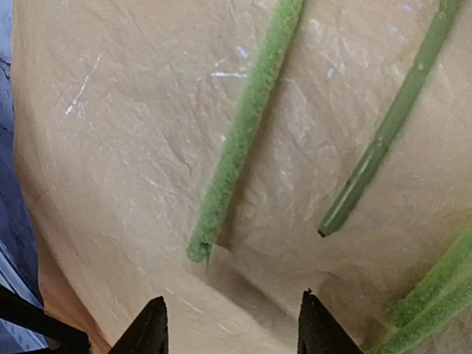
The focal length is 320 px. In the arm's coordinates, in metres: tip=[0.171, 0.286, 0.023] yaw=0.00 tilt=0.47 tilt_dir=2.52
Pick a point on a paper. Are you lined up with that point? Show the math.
Paper: at (126, 116)
Spot straight below the gripper: (247, 292)
Error right in the image ≈ -0.045 m
Error up in the image ≈ 0.060 m
Image right, in the arm's axes = (cos(yaw), sin(yaw)) = (cos(0.00), sin(0.00)) = (1.000, 0.000)
Image up, in the arm's axes = (-sin(yaw), cos(yaw)) = (0.000, 1.000)
Move = error right × image right + error up × image up = -0.045 × (1.000, 0.000) + 0.060 × (0.000, 1.000) = (-0.045, 0.060) m
Goal = tip + move = (0.171, 0.286) + (-0.045, 0.060) = (0.126, 0.346) m
Distance to move = √((-0.045)² + 0.060²) = 0.075 m
Lined up (within 0.02 m)? 0.075 ≥ 0.02, so no
